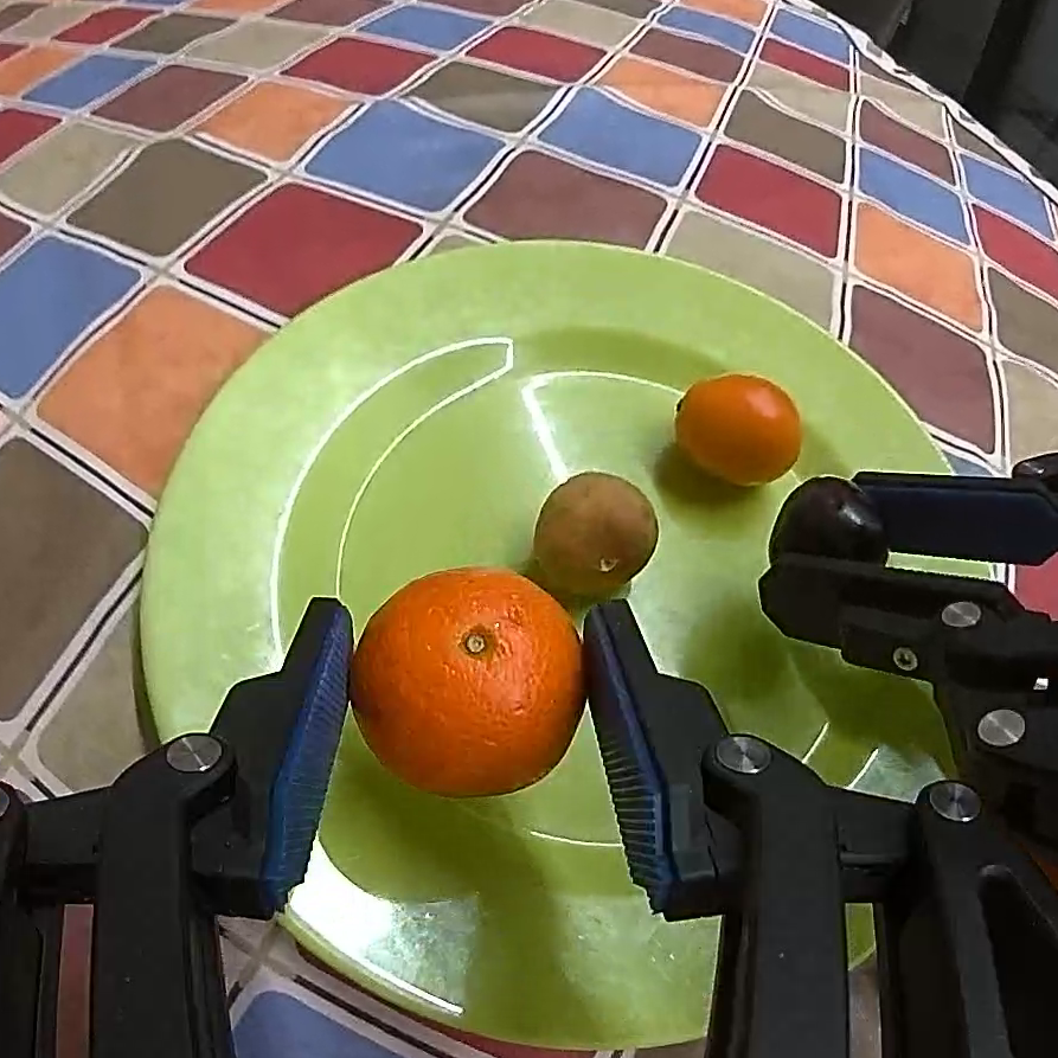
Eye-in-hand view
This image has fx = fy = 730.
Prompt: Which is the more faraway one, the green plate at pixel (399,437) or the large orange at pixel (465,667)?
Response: The green plate

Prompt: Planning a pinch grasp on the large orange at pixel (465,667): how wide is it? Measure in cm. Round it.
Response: 4 cm

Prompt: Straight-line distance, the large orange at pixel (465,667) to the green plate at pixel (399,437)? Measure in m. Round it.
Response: 0.10 m

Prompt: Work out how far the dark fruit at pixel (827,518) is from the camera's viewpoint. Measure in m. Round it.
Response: 0.14 m

